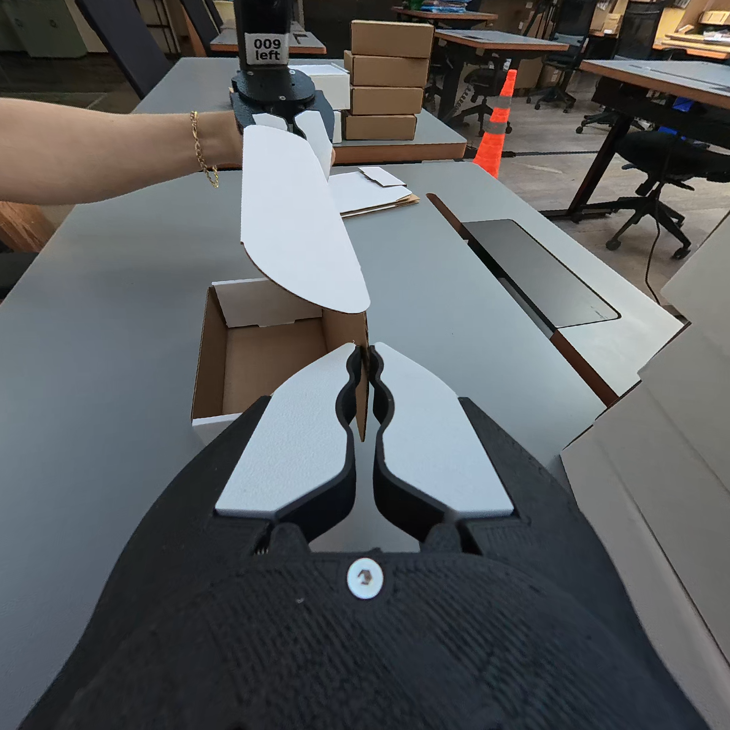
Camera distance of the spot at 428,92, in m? 3.649 m.
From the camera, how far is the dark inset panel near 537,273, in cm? 42.2 cm.
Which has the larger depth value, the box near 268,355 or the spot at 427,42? The spot at 427,42.
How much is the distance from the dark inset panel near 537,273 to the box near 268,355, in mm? 372 mm.
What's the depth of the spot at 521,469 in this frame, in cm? 7.2 cm.
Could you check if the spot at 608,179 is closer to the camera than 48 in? No.
